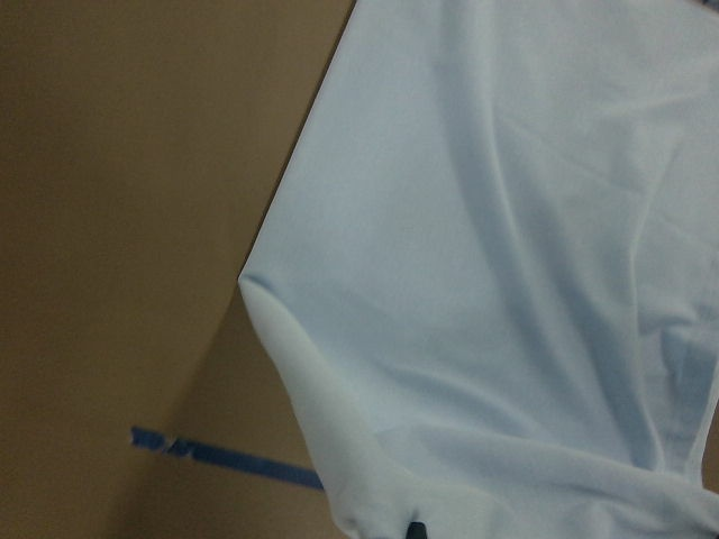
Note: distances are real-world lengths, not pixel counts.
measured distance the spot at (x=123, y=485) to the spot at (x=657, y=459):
351 mm
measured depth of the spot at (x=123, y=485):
290 mm
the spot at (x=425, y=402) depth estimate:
329 mm
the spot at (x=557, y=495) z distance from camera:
344 mm
